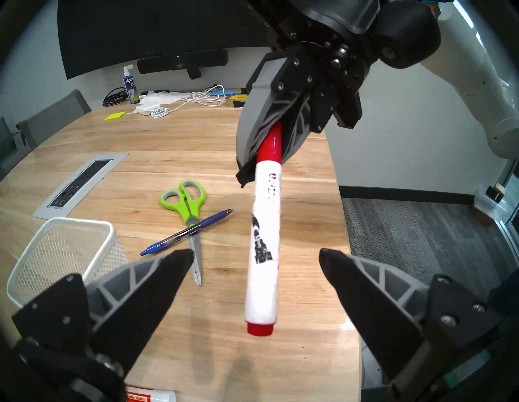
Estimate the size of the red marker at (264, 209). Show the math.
True size: about 12.1 cm
Edge pixels: (259, 336), (268, 133)
Apparent size = sqrt((268 - 259)^2 + (336 - 133)^2) = 203 px
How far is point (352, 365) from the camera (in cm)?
15.9
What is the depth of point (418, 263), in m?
1.01
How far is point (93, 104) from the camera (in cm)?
113.3
